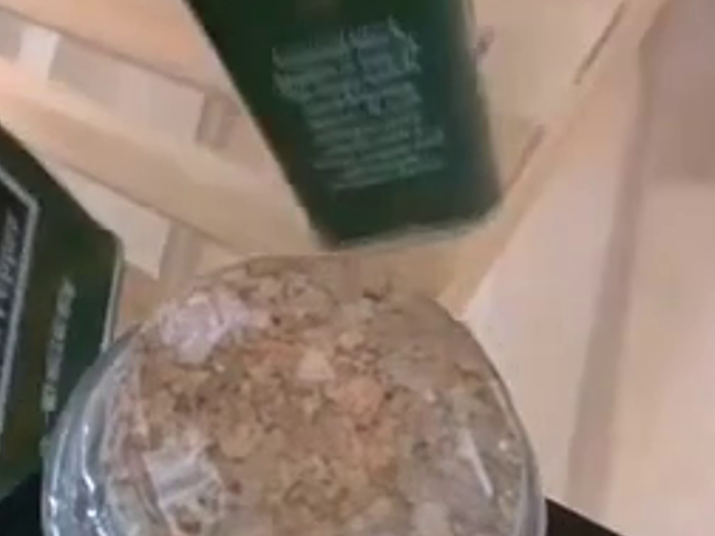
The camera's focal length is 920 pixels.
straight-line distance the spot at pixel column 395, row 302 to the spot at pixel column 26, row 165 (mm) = 76
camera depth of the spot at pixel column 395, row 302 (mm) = 80
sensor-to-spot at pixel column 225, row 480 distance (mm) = 67
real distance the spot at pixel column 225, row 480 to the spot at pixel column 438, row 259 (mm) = 86
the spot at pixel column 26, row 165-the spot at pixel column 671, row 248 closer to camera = spot at pixel column 26, row 165
